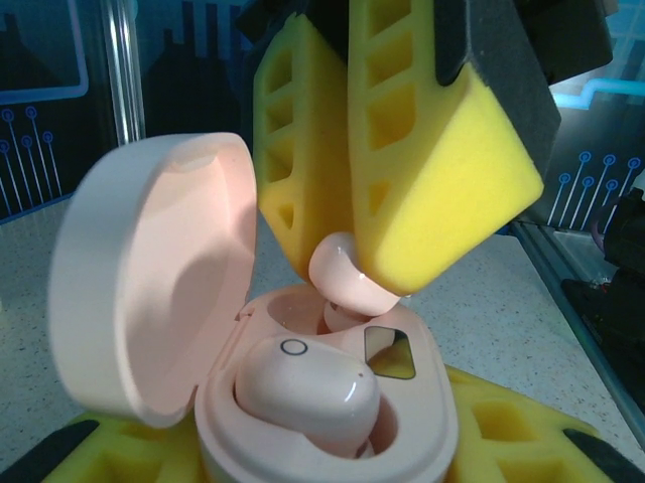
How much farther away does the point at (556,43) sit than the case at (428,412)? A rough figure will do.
5 centimetres
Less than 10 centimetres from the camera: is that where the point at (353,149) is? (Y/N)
Y
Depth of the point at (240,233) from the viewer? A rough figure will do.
9 centimetres
